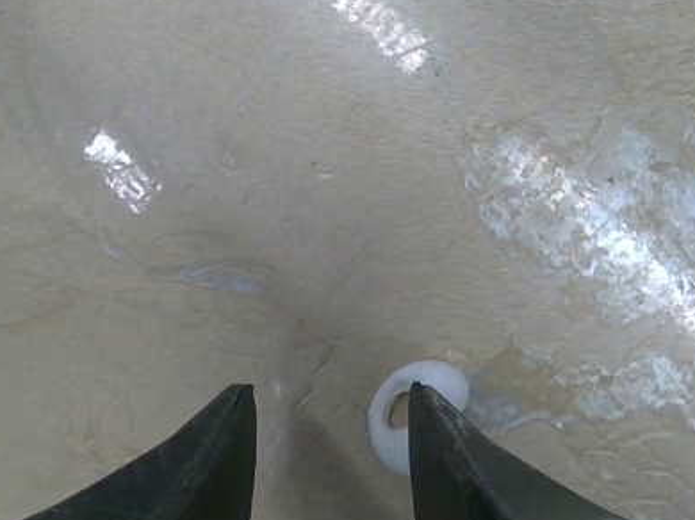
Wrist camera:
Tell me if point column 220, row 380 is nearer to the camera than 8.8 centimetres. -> Nope.
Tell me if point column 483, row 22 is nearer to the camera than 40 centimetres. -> Yep.
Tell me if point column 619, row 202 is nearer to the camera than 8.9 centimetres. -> Nope.
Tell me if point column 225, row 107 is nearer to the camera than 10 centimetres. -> Nope.
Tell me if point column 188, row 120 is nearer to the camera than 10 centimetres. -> Nope.
